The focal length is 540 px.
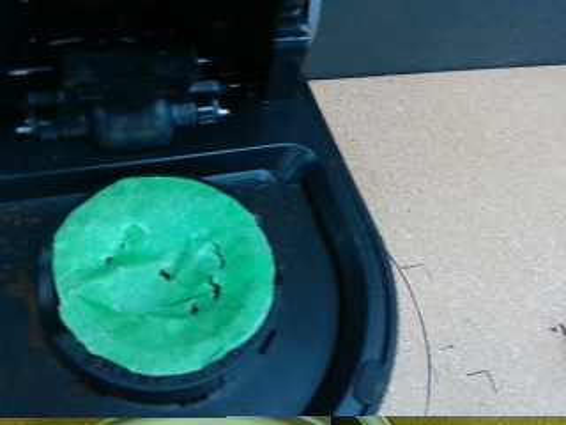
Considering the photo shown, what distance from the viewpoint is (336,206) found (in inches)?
6.17

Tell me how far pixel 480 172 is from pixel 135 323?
0.498 m

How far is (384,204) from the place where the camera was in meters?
0.514

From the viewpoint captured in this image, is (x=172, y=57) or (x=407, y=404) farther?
(x=407, y=404)

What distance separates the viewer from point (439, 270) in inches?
19.10

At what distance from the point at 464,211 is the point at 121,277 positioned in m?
0.449

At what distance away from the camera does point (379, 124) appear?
0.571 metres

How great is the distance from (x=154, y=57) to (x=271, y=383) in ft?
0.276

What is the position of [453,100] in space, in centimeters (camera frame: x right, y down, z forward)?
(18.4, -12.7, 61.8)

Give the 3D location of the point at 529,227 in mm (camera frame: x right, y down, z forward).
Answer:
(234, 15, 536)

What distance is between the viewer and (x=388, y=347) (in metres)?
0.134

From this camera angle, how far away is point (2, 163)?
141mm

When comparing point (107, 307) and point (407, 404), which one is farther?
point (407, 404)

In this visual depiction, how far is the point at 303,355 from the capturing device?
0.139 metres

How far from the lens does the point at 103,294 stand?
0.420 ft

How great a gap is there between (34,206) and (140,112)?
0.037m

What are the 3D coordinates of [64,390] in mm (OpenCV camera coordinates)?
(-51, 40, 122)

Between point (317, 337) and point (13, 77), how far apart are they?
11.4 cm

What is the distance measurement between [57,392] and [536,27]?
0.639m

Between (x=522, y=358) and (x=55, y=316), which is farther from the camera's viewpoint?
(x=522, y=358)

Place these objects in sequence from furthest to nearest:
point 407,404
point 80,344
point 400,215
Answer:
point 400,215 > point 407,404 > point 80,344

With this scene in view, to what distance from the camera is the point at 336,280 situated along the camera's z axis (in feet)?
0.499

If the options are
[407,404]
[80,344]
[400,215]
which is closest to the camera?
[80,344]
